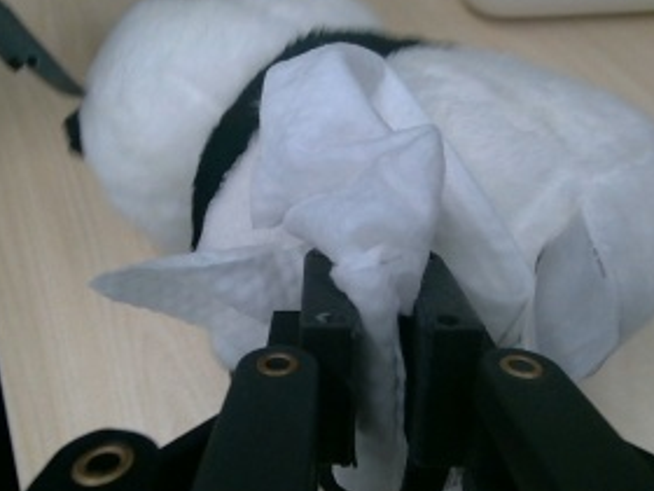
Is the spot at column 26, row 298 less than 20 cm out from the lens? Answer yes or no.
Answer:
no
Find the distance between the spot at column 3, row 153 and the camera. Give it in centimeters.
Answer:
30 cm
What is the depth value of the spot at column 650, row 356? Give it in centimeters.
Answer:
22 cm
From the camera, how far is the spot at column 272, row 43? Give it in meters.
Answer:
0.17 m
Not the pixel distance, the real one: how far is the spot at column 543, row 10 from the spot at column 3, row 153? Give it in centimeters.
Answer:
34 cm
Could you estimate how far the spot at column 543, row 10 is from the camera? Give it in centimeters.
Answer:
31 cm
